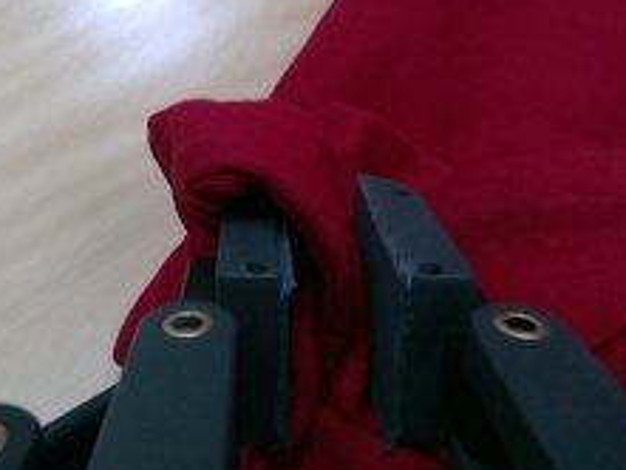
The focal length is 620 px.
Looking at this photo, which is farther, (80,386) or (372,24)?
(372,24)

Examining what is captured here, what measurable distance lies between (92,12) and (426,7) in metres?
0.095

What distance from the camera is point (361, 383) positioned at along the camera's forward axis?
0.092 m

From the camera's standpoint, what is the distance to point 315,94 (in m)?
0.142

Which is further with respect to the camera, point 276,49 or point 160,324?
point 276,49

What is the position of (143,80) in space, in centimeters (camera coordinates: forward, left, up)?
(15.7, 4.5, 4.1)

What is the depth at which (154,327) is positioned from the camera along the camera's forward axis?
70mm

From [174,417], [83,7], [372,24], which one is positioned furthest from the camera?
[83,7]

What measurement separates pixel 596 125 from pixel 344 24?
0.206 ft

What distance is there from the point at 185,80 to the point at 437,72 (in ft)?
0.209

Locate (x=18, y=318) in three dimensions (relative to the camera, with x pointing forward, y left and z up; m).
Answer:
(0.128, 0.063, -0.018)

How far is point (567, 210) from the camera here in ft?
0.382

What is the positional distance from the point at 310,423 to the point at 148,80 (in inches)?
4.12

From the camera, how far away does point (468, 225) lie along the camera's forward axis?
11.8 cm

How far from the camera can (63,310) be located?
129mm

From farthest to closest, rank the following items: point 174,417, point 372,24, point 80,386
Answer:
1. point 372,24
2. point 80,386
3. point 174,417

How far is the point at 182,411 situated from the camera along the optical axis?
5.8 cm

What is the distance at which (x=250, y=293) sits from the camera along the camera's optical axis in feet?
0.253

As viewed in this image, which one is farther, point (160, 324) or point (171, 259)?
point (171, 259)

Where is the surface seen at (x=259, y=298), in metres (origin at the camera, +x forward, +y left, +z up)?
(0.077, 0.007, -0.008)

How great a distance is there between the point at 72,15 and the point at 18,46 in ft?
0.059

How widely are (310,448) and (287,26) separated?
0.371ft

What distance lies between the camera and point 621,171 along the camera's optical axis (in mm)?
121
